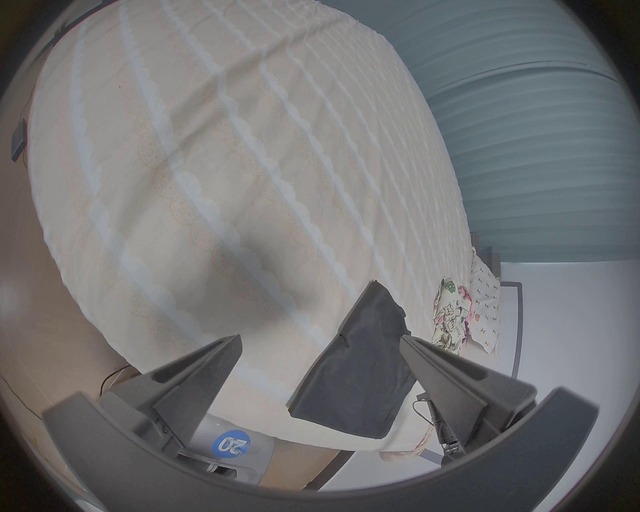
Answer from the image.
In terms of distance to the camera, between the spot at (352, 227) and the spot at (220, 117) the larger belongs to the spot at (352, 227).
From the look of it, the spot at (230, 152) is 13.8 centimetres from the camera.
As the crow flies, the spot at (220, 117) to the spot at (242, 108) is 3.0 centimetres.
The camera is separated from the spot at (446, 208) by 59.4 centimetres.
In camera coordinates, the spot at (242, 108) has a depth of 13.9 centimetres.
Measured point to point, the spot at (242, 318) and the spot at (352, 227) are 17.5 centimetres apart.
The estimated distance from the spot at (230, 152) to the spot at (461, 259) is 105.7 centimetres.
